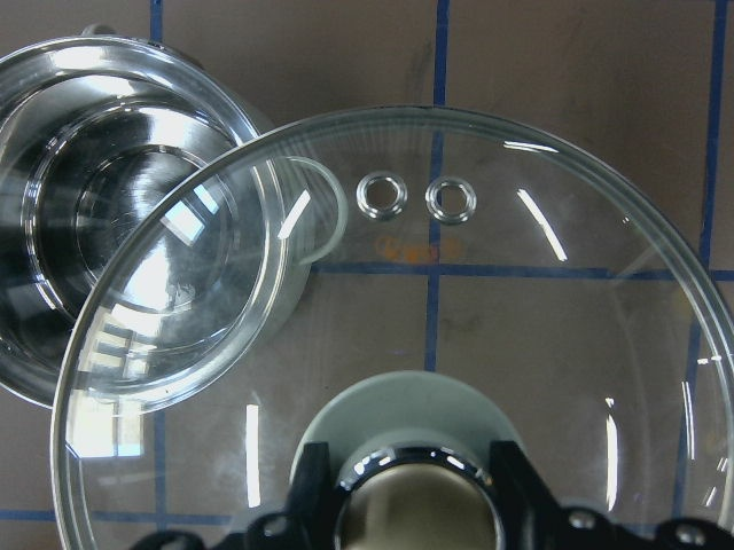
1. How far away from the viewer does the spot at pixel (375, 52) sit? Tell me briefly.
44.7cm from the camera.
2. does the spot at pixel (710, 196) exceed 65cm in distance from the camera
Nope
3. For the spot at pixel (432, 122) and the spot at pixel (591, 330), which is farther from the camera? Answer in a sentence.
The spot at pixel (591, 330) is more distant.
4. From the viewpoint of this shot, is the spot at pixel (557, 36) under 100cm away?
Yep
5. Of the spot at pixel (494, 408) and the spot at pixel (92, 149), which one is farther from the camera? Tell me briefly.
the spot at pixel (92, 149)
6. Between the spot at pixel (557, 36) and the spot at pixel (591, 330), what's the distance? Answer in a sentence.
That's roughly 24.9cm.
